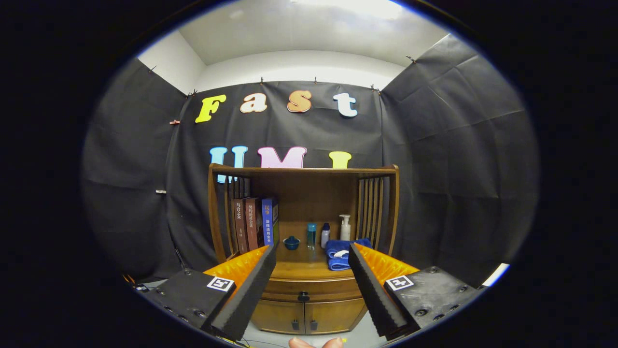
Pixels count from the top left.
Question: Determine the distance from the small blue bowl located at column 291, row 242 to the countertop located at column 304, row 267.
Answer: 0.159 m

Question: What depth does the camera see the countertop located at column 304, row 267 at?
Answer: 0.469 m

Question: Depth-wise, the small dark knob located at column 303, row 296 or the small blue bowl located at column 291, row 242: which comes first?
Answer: the small dark knob

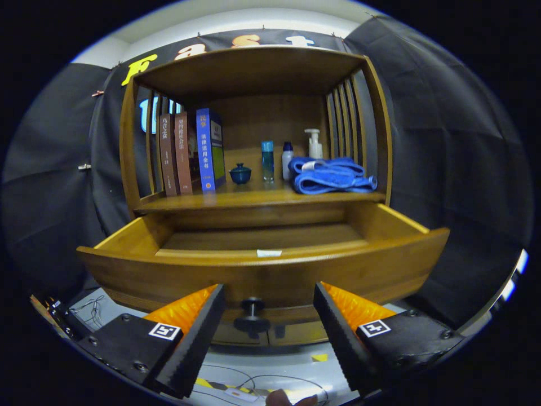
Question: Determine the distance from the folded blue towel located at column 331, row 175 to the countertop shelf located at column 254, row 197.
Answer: 0.161 m

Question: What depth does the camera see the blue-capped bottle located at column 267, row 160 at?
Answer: 0.538 m

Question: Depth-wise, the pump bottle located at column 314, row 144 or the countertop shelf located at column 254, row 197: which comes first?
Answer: the countertop shelf

